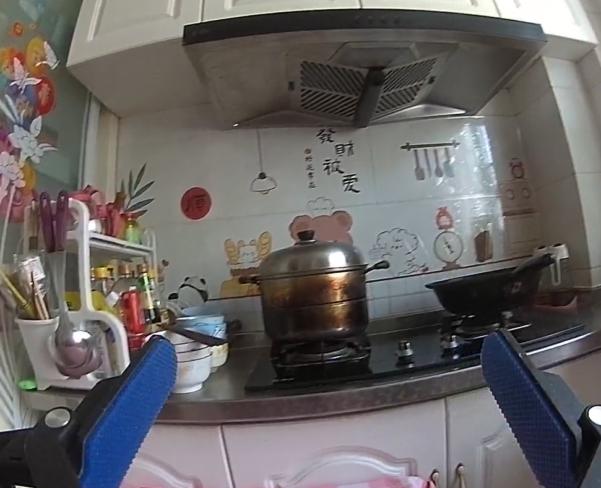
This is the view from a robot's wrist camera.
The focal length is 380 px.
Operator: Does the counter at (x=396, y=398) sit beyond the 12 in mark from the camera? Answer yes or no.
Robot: Yes
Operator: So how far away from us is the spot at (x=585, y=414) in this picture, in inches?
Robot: 2.4
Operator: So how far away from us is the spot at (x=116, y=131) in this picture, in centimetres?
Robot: 117.8
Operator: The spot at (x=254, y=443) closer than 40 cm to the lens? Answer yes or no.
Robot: No
